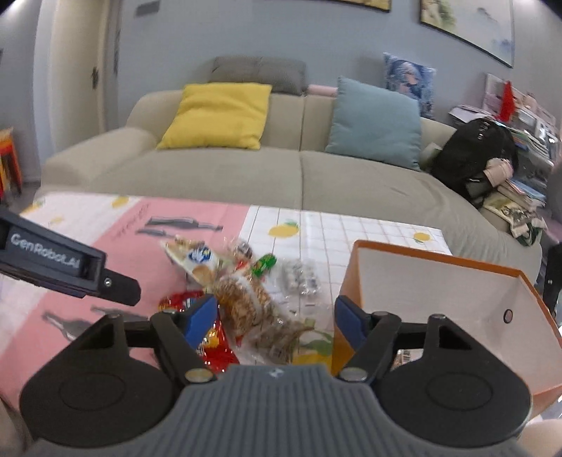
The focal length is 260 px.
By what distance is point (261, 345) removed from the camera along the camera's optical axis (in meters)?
0.285

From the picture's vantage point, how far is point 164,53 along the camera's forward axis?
1.207 meters

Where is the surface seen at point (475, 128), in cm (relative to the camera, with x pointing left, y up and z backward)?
(-88.9, 48.9, -86.1)

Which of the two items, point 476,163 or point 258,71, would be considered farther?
point 258,71

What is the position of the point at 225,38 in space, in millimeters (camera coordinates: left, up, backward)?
(297, 1135, -1162)

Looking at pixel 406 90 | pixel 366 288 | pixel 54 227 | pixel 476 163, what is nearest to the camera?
pixel 366 288

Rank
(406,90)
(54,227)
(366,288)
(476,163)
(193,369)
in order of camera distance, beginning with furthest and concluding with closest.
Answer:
(406,90), (476,163), (54,227), (366,288), (193,369)

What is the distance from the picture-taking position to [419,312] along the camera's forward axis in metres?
0.347

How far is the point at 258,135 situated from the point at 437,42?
4.160 ft

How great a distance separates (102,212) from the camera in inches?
21.78

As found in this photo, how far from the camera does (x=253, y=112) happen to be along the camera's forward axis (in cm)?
106.3

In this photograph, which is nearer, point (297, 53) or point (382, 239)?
point (382, 239)

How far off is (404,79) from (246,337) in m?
1.456

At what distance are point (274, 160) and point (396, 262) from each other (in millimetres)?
727

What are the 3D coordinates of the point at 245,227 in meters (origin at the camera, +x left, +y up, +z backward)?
(0.067, 0.020, -0.542)

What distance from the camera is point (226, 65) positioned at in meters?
1.182

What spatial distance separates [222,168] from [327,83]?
2.915 ft

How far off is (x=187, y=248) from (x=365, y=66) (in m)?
1.414

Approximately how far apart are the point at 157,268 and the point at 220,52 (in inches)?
54.00

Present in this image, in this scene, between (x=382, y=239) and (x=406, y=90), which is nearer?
(x=382, y=239)

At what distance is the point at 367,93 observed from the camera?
1.067 meters

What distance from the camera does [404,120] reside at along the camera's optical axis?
1.052 meters

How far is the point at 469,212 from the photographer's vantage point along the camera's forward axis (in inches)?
29.32
